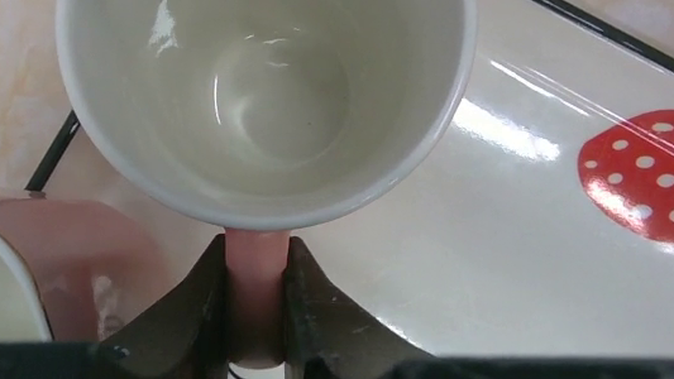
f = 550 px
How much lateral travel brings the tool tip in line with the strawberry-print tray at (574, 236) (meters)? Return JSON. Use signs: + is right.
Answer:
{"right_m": 0.112}
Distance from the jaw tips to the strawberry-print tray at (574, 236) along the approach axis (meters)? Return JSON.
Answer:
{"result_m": 0.027}
